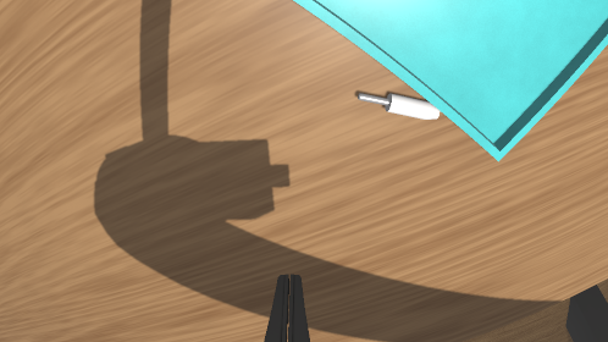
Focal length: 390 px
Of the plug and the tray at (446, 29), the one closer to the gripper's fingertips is the plug.
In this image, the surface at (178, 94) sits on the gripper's left.
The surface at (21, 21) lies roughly 8.5 inches from the fingertips.
